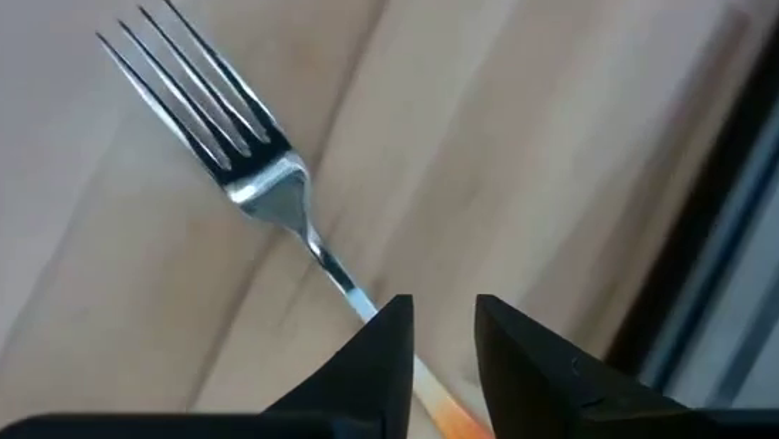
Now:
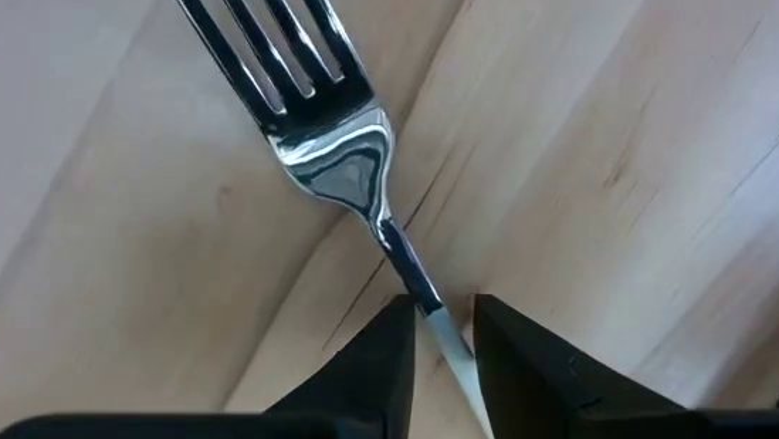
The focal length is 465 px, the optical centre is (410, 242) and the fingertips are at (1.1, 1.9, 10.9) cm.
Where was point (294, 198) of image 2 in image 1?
[242, 226]
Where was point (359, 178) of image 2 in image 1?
[288, 210]
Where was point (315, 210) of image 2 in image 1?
[260, 233]
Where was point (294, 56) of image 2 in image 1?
[235, 130]
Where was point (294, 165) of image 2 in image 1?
[241, 202]
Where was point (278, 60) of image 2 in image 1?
[221, 137]
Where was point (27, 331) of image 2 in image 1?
[52, 341]
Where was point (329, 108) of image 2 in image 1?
[262, 161]
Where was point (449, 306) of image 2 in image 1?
[364, 294]
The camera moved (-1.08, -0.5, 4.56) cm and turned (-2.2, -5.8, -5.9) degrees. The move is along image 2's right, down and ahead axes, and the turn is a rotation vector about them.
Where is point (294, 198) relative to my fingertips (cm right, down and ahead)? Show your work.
Same point in image 1: (242, 226)
Lens distortion: small
Corrected for the turn = (242, 226) rotated by (2.2, 5.8, 5.9) degrees = (296, 195)
Parallax in y = 195 − 198 = -3 px, too small to triangulate
Depth by eye ≈ 10.6 cm
Right of the camera = (x − centre x) × depth / focal length = (294 − 410) × 10.6 / 465 = -2.6 cm
Down from the camera = (y − centre y) × depth / focal length = (198 − 242) × 10.6 / 465 = -1.0 cm
Offset = (right, down, depth) − fingertips = (-2.6, -1.0, 10.6) − (1.1, 1.9, 10.9) = (-3.7, -2.9, -0.3) cm
Between the fingers? no
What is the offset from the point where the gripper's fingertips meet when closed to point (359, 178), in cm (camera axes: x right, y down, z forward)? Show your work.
Same point in image 1: (288, 210)
Lens distortion: small
Corrected for the turn = (288, 210) rotated by (2.2, 5.8, 5.9) degrees = (341, 183)
Parallax in x = 341 − 359 = -18 px
Pixels from centre = 341 − 410 = -69 px
Depth = (focal length × move right − pixels from centre × move ahead) / parallax = (465 × (-1.08) − (-69) × 4.56) / (-18) = (-502.2 − (-314.64)) / (-18) = -187.56 / (-18) = 10.4 cm
Right of the camera = (x − centre x) × depth / focal length = (359 − 410) × 10.4 / 465 = -1.1 cm
Down from the camera = (y − centre y) × depth / focal length = (178 − 242) × 10.4 / 465 = -1.4 cm
Offset = (right, down, depth) − fingertips = (-1.1, -1.4, 10.4) − (1.1, 1.9, 10.9) = (-2.2, -3.3, -0.5) cm
Between the fingers? no
